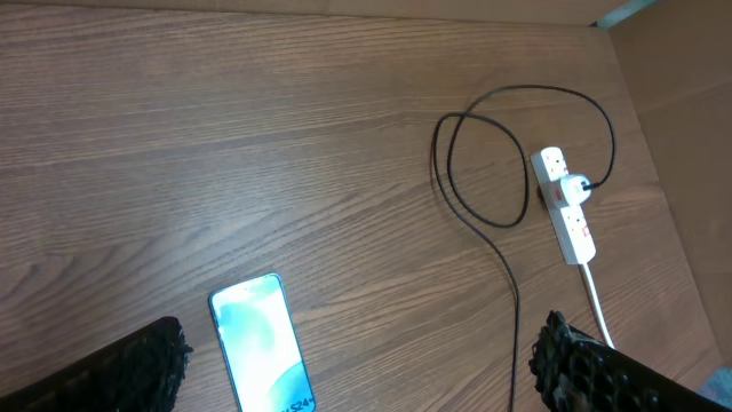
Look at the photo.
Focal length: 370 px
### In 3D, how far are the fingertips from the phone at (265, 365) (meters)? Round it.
0.34

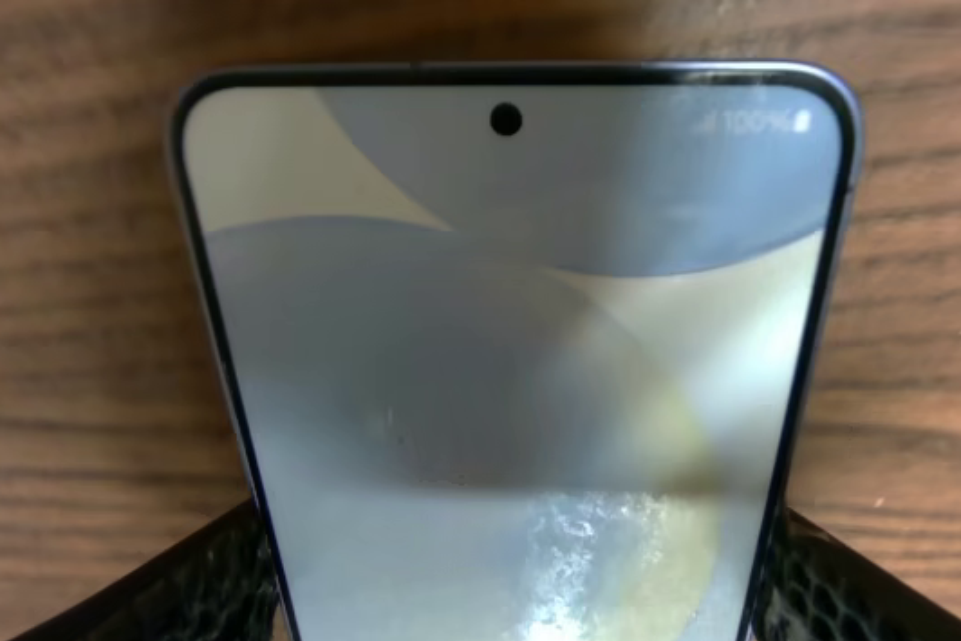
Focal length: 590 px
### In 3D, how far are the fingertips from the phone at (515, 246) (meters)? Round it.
0.05

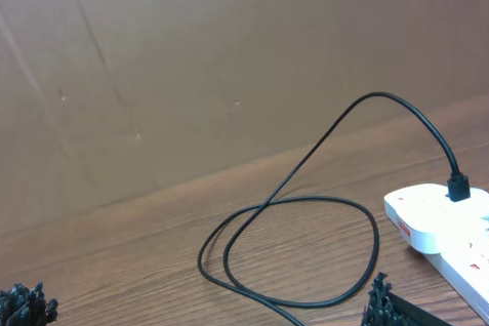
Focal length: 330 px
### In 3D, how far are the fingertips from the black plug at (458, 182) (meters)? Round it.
0.27

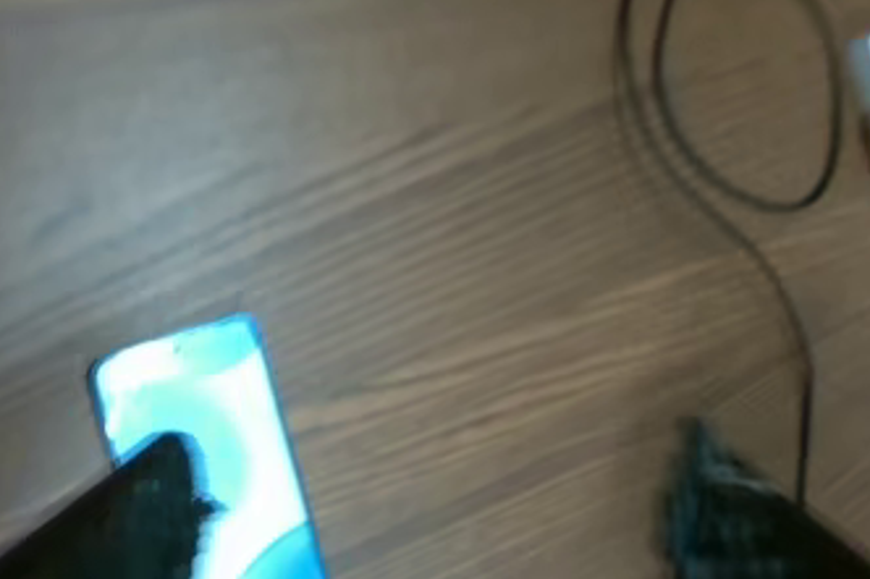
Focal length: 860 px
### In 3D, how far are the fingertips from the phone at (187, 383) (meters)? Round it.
0.32

